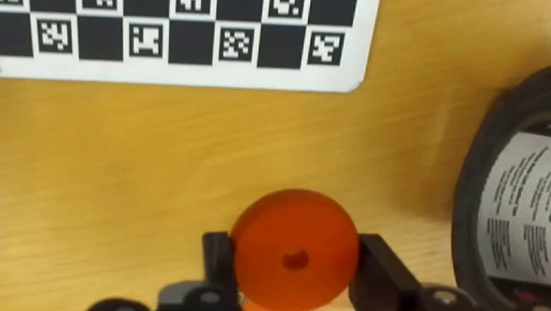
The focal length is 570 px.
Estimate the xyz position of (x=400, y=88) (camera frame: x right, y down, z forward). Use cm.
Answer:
(5.8, -3.1, 28.6)

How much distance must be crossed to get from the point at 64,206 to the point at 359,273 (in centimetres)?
17.5

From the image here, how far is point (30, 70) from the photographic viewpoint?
24.9 centimetres

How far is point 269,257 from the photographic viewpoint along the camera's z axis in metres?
0.160

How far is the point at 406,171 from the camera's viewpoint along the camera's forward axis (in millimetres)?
304

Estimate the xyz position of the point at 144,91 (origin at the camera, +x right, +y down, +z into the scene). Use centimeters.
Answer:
(-6.2, -3.0, 26.7)

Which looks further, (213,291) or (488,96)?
(488,96)

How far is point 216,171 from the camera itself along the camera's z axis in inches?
11.33

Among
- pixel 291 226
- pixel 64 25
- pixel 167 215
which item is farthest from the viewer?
pixel 167 215

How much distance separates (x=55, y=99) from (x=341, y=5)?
0.136 metres

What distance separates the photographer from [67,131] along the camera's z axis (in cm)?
26.8

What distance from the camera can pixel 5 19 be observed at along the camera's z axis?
0.780ft

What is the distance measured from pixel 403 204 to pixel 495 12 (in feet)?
0.325

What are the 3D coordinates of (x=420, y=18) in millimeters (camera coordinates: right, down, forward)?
(63, -61, 275)

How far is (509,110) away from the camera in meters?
0.277

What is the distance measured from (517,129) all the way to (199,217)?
15.2cm

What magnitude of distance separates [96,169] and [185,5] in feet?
0.302

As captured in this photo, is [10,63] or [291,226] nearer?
[291,226]

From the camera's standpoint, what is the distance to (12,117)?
0.858 ft

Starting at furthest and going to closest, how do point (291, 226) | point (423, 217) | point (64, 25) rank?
point (423, 217)
point (64, 25)
point (291, 226)

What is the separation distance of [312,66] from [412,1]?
5.2 cm

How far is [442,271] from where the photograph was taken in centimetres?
33.1
